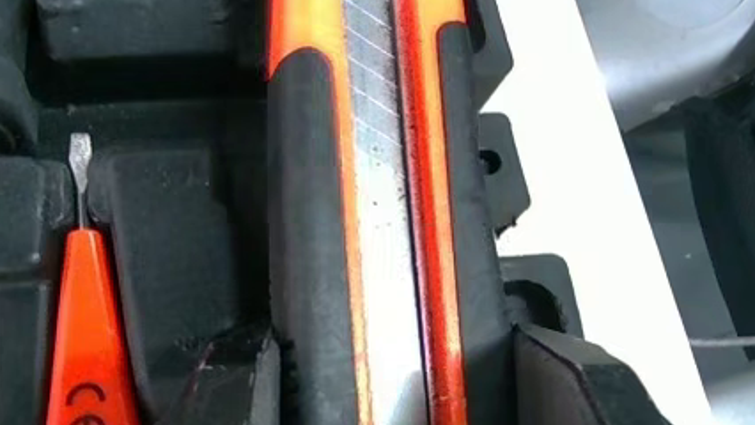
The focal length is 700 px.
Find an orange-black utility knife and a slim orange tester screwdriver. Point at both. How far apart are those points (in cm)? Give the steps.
Orange-black utility knife: pixel (376, 238), depth ≈ 11.4 cm
Slim orange tester screwdriver: pixel (78, 363), depth ≈ 10.7 cm
Gap in the image plane ≈ 5.0 cm
Depth gap = 11.4 - 10.7 = 0.7 cm
Distance = √(gap in the image plane² + depth gap²) = √(5.0² + 0.7²) = 5.0 cm
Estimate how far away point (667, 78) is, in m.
0.355
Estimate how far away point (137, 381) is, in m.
0.106
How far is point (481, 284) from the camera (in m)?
0.108
